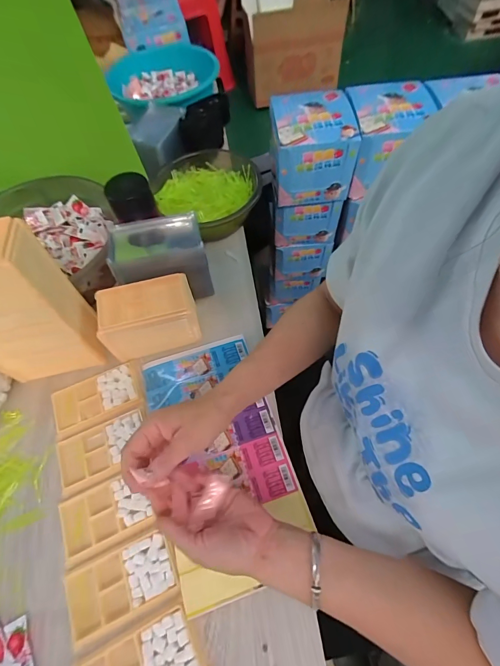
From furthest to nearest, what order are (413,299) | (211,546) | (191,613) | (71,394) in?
(71,394) > (191,613) > (211,546) > (413,299)

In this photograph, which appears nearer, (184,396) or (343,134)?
(184,396)

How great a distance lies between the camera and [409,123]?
1.997 feet

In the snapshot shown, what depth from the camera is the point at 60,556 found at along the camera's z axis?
1.388 ft

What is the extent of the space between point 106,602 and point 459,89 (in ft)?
3.387

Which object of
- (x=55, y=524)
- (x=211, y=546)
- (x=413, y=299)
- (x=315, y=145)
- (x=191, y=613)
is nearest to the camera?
(x=413, y=299)

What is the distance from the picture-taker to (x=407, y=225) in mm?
247

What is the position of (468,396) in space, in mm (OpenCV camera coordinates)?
(151, 44, 228)

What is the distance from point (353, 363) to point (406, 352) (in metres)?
0.047

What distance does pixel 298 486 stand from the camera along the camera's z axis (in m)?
0.443

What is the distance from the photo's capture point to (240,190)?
2.198 ft

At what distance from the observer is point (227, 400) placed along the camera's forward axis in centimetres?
36.4

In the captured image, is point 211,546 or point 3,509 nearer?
point 211,546

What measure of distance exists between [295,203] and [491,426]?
588 mm

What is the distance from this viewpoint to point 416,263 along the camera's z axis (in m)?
0.245

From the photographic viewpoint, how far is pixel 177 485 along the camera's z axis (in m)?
0.388

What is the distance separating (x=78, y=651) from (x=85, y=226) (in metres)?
0.618

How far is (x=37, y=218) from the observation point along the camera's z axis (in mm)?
668

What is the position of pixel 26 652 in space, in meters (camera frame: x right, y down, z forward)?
(-0.257, 0.367, 0.380)

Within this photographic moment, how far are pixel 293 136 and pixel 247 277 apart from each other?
0.270 metres

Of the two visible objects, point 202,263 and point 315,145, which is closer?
point 202,263

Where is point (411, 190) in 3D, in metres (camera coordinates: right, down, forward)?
(0.119, -0.105, 0.244)

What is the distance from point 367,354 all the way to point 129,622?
0.409m
